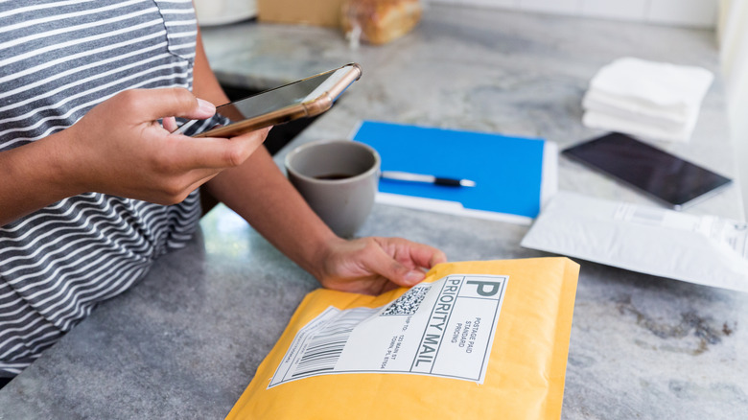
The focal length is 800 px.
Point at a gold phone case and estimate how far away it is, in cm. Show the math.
Position in the image: (290, 109)
Edge pixels: (194, 136), (361, 73)
Span in pixels = √((361 − 194)² + (136 − 73)²) = 178 px
Real span ≈ 13.7 cm
Distance = focal length × real span / span in pixels = 800 × 13.7 / 178 = 61.6 cm
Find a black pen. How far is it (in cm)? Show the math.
Position in the image: (426, 178)
Edge pixels: (381, 174), (475, 184)
Span in pixels = √((475 − 381)² + (184 − 174)²) = 95 px
Real span ≈ 11.3 cm
Distance = focal length × real span / span in pixels = 800 × 11.3 / 95 = 95.2 cm
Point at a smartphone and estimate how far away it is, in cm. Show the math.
Position in the image: (283, 104)
Edge pixels: (177, 132), (360, 77)
Span in pixels = √((360 − 177)² + (132 − 77)²) = 191 px
Real span ≈ 14.9 cm
Distance = focal length × real span / span in pixels = 800 × 14.9 / 191 = 62.4 cm
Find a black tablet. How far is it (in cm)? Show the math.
Position in the image: (648, 169)
Edge pixels: (564, 150), (727, 184)
Span in pixels = √((727 − 564)² + (184 − 150)²) = 167 px
Real span ≈ 20.1 cm
Distance = focal length × real span / span in pixels = 800 × 20.1 / 167 = 96.3 cm
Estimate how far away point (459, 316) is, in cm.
66.3
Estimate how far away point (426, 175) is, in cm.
96.7
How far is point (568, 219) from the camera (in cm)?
83.4
